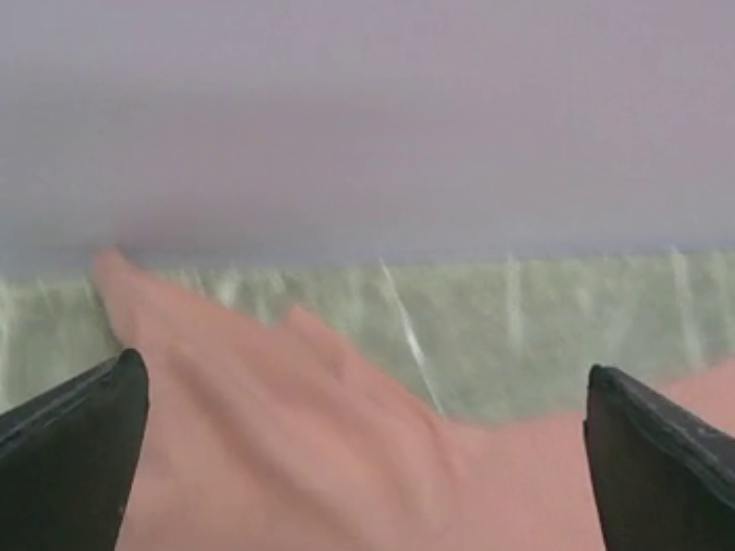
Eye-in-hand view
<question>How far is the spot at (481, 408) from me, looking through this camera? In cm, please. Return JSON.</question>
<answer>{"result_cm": 44.5}</answer>
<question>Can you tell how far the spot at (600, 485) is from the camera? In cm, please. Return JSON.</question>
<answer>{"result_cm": 13.4}</answer>
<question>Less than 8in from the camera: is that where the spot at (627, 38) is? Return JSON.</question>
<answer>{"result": false}</answer>
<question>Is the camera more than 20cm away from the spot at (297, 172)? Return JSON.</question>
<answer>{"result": true}</answer>
